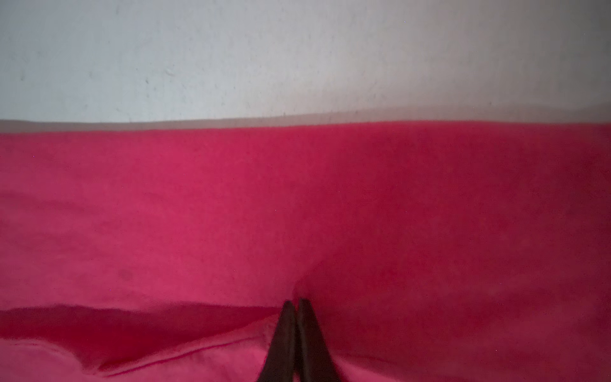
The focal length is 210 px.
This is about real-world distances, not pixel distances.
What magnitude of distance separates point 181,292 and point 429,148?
0.128 metres

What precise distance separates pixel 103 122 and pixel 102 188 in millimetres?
34

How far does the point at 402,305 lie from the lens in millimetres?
89

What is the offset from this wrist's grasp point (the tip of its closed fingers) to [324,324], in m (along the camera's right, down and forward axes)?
(0.014, 0.005, 0.001)

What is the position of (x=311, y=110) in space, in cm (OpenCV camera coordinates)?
(0.7, -3.3, 9.4)

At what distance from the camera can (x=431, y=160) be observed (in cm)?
8.4

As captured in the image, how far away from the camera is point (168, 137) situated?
0.104 m

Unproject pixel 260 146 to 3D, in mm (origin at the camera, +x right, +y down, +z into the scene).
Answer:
(-16, -18, 96)

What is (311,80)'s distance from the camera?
93 mm

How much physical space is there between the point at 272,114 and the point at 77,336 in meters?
0.151

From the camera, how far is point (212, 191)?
100 millimetres

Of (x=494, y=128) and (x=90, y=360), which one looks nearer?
(x=494, y=128)

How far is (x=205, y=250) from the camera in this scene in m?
0.103

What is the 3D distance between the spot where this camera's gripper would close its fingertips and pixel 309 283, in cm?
1.4

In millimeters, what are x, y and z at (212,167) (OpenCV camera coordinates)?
(-38, -10, 100)

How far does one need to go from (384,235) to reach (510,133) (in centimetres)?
5.7

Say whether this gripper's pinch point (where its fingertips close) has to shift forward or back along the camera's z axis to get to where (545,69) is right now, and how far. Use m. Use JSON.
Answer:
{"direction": "back", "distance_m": 0.017}

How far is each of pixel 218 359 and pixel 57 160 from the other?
13.0 cm

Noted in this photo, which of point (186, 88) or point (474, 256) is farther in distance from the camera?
point (186, 88)

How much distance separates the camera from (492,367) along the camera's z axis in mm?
83

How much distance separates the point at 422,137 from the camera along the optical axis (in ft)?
0.275

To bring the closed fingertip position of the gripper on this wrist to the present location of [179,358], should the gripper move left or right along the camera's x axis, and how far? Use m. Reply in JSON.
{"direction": "left", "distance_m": 0.055}

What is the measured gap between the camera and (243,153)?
97mm

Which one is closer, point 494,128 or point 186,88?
point 494,128

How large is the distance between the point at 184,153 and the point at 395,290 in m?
0.110
